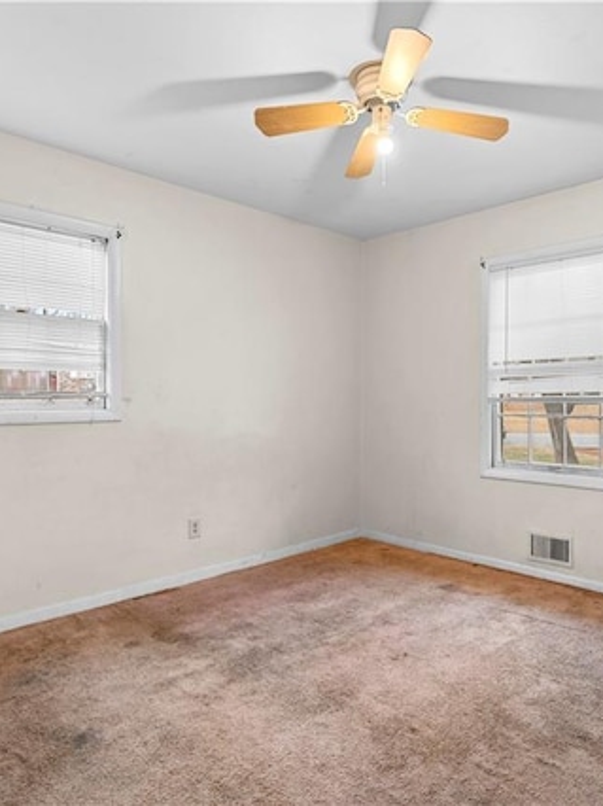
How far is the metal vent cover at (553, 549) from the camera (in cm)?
384.0
